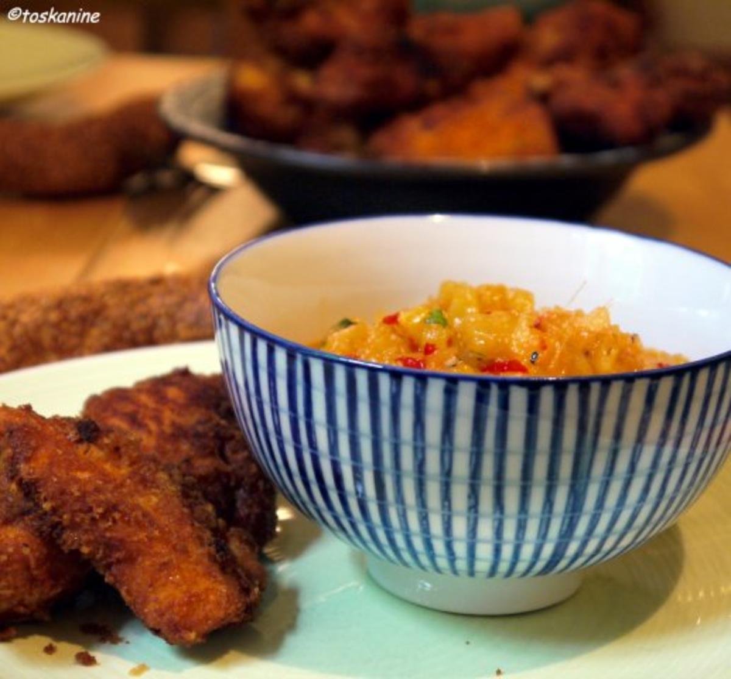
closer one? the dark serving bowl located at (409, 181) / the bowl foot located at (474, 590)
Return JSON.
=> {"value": "bowl foot"}
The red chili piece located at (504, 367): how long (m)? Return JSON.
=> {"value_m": 0.011}
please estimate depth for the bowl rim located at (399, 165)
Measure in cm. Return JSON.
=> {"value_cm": 73.0}
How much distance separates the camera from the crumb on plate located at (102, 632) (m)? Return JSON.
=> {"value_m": 0.440}
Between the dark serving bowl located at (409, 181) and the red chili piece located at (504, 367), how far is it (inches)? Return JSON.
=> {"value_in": 11.7}
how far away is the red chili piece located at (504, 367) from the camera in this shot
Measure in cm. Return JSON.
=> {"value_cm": 44.9}
